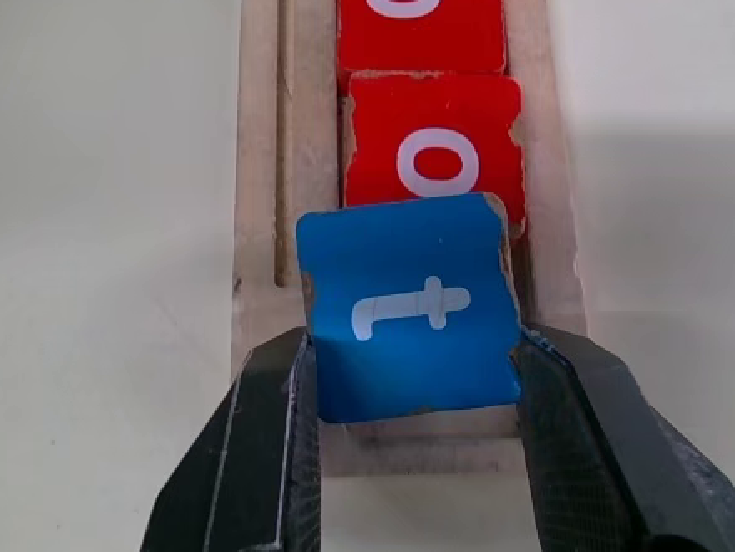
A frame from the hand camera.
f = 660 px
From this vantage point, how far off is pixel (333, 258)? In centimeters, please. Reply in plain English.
Pixel (333, 258) is at a depth of 9.7cm.

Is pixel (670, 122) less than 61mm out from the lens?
No

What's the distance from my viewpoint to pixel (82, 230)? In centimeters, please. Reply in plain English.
Seen from the camera, pixel (82, 230) lies at a depth of 11.7cm.

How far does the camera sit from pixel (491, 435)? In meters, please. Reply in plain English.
From where the picture was taken, pixel (491, 435) is about 0.105m away.

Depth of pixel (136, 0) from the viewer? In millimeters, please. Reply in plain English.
From the viewpoint of this photo, pixel (136, 0) is 131mm away.

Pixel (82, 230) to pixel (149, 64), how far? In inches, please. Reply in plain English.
Straight-line distance, pixel (82, 230) to pixel (149, 64): 1.4in.

